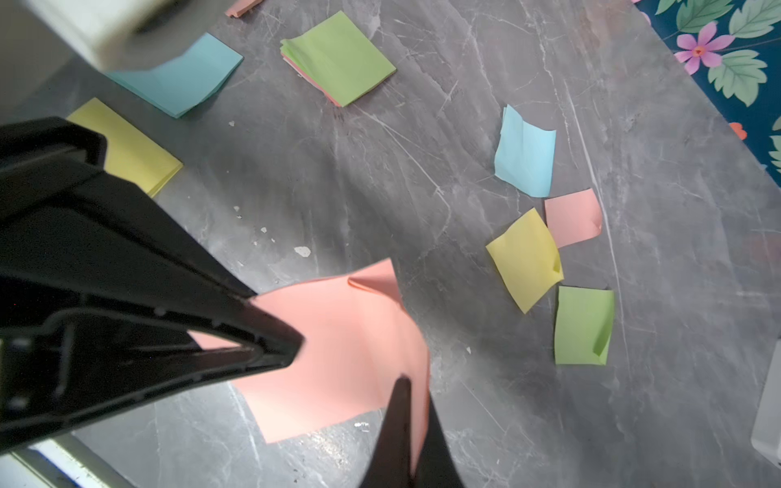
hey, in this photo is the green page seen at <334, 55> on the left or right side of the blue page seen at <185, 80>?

right

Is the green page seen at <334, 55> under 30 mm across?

no

